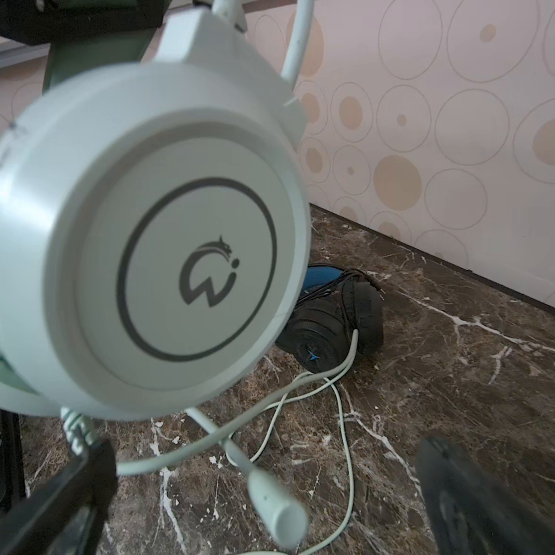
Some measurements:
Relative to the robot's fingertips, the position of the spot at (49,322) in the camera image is higher.
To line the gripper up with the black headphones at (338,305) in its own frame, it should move 0.103 metres right and 0.148 metres down.
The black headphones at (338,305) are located 0.359 metres from the end effector's fingertips.
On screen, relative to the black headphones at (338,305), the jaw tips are lower.
